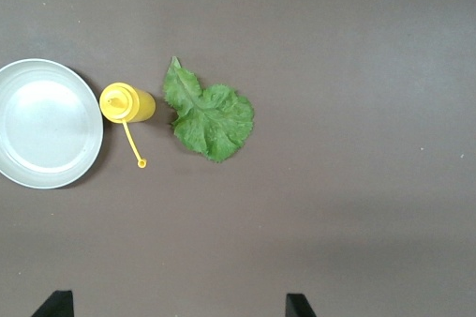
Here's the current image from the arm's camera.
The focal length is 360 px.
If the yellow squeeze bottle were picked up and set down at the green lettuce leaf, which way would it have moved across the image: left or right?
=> right
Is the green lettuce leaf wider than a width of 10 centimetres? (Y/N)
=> Y
